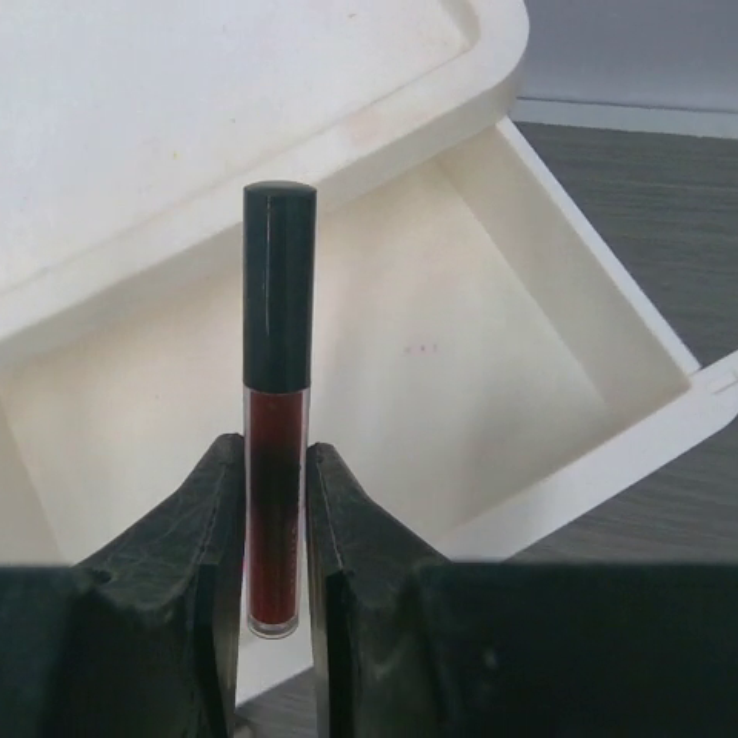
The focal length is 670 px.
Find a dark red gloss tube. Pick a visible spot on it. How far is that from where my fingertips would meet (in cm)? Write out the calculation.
Where the fingertips would meet: at (275, 458), depth ≈ 14.9 cm
Dark red gloss tube: at (275, 200), depth ≈ 11.5 cm
Forward = object depth - fingertip depth = 11.5 - 14.9 = -3.4 cm
Right of the fingertips ≈ 0.1 cm
Down from the fingertips ≈ -4.9 cm
Distance = √(forward² + right² + down²) = √((-3.4)² + 0.1² + (-4.9)²) = 6.0 cm
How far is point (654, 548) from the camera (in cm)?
38.1
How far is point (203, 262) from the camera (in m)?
0.22
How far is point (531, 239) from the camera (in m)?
0.25
